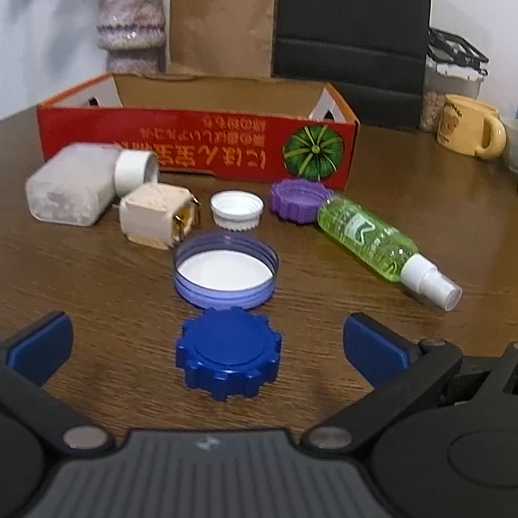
Stretching a string straight from the camera to each, which of the yellow mug or the dark-blue cap at (228,352) needs more string? -> the yellow mug
Which way should I push the dark-blue cap at (228,352) to get it farther from the yellow mug: right or left, from the camera's view? -> left
Would a rightward swipe starting at the dark-blue cap at (228,352), as seen by the camera, head toward the yellow mug? -> yes
Reading the photo as a north-up map, which of the yellow mug or the dark-blue cap at (228,352) would you reach first when walking in from its southern edge? -> the dark-blue cap
